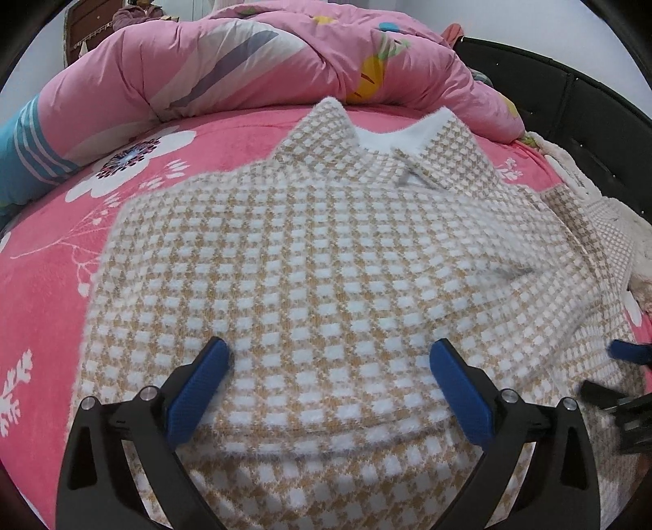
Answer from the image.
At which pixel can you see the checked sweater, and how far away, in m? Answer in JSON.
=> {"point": [326, 261], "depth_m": 0.133}
